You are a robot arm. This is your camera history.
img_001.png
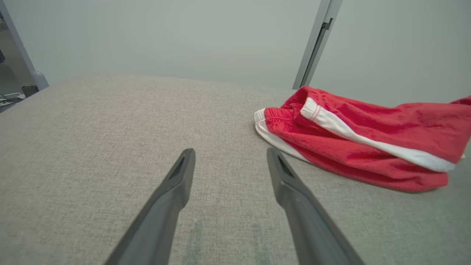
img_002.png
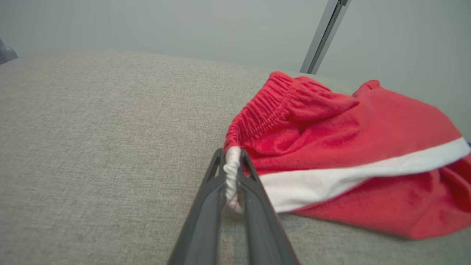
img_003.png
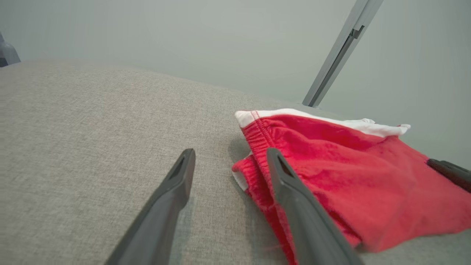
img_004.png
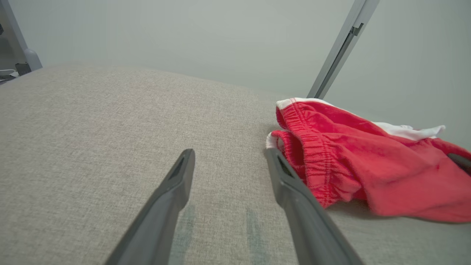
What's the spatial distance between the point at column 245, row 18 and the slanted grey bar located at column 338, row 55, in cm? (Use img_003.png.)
30.5

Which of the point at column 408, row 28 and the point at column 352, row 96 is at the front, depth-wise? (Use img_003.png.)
point at column 408, row 28

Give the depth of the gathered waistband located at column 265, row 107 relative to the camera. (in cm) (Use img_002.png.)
11.7

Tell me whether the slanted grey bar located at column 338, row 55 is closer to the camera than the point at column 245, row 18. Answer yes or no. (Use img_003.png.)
No

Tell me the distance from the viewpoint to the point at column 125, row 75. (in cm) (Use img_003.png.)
27.1

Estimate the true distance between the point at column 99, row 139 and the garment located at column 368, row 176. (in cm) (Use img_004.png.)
23.8

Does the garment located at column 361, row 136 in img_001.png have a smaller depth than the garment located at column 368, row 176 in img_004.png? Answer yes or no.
No

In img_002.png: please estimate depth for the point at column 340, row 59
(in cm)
62.0

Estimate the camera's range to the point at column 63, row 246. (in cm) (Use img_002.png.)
9.1

